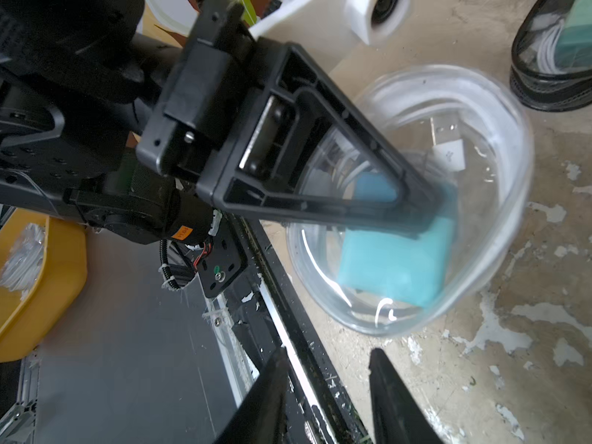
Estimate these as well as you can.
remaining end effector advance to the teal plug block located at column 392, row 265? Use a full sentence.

Projected onto the approach axis, the distance from the fingertips to the teal plug block located at column 392, row 265 comes to 0.016 metres.

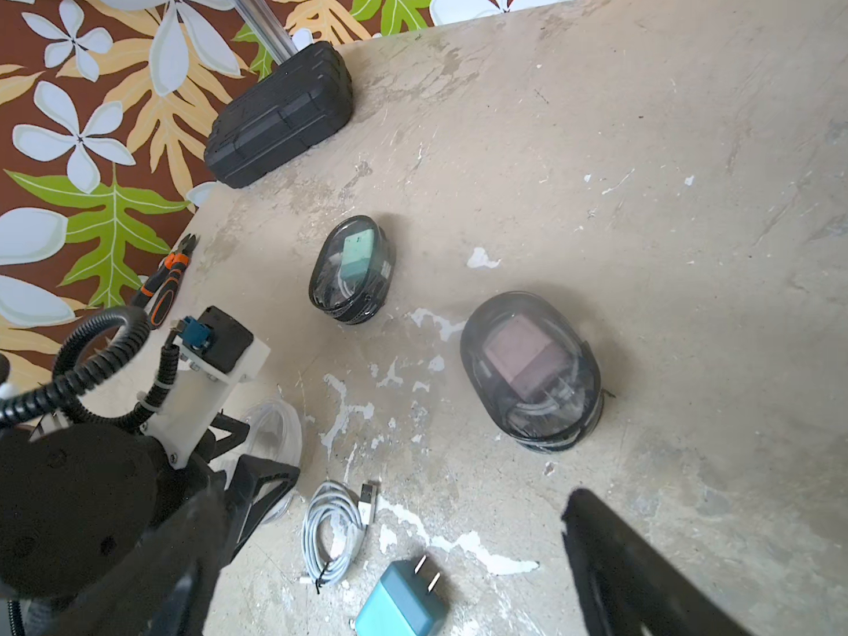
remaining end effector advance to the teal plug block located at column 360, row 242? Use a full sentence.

Projected onto the approach axis, the distance from the fingertips to the teal plug block located at column 360, row 242 comes to 0.312 metres.

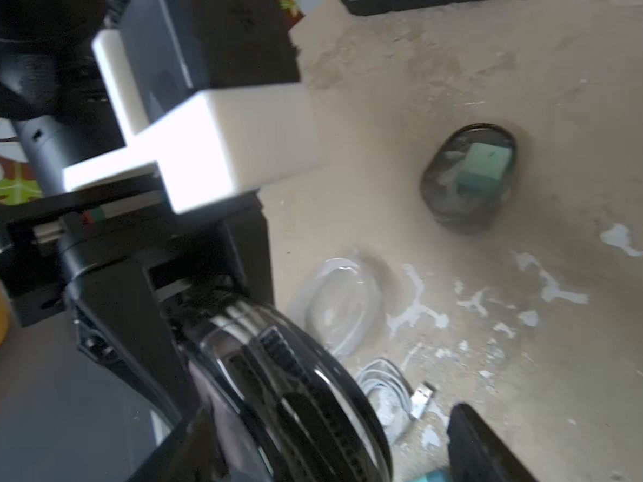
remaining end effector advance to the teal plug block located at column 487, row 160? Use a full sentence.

Projected onto the approach axis, the distance from the fingertips to the teal plug block located at column 487, row 160 comes to 0.279 metres.

